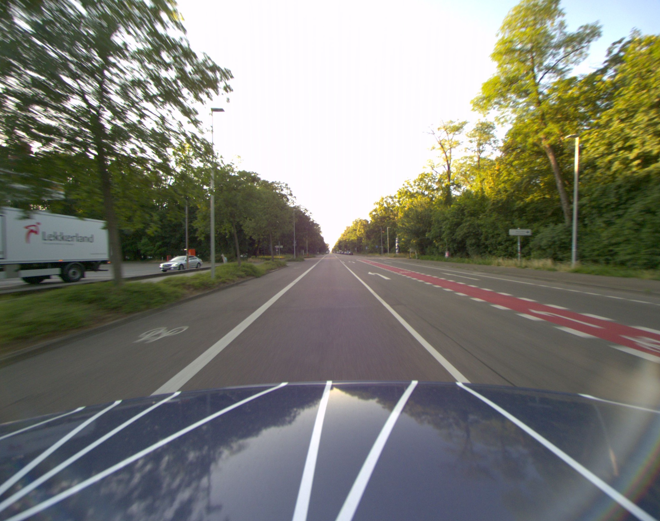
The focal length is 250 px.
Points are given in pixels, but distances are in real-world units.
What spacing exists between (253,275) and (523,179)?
27.2 meters

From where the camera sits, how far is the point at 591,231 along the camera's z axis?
64.3 feet

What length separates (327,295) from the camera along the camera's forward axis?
9368 mm

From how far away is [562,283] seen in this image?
12.5 meters

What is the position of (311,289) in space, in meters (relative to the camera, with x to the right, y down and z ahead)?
(-0.79, 1.26, 11.06)

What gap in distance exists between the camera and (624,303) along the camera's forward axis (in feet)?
26.3

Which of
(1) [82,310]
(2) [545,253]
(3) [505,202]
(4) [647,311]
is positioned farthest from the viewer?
(3) [505,202]

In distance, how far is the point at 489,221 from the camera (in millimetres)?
27386

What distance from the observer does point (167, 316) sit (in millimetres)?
7124

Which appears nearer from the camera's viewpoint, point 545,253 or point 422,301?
point 422,301

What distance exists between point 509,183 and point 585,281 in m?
17.5

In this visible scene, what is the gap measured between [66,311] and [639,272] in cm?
2228

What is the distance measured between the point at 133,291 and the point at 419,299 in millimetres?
8602

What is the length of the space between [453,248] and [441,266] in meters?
9.25

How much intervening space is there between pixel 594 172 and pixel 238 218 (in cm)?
2395

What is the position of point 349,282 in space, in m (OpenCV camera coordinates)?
(1.00, 1.11, 12.87)

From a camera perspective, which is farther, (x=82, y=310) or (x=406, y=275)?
(x=406, y=275)

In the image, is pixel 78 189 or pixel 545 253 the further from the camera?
pixel 545 253

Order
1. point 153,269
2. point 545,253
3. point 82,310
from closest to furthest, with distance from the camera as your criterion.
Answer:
point 82,310, point 545,253, point 153,269

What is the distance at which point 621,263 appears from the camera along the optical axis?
47.2 ft

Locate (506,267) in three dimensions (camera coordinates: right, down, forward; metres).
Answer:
(14.69, 0.61, 21.07)

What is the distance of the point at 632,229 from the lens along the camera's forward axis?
1362 cm

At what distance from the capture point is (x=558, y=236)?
18.2 metres
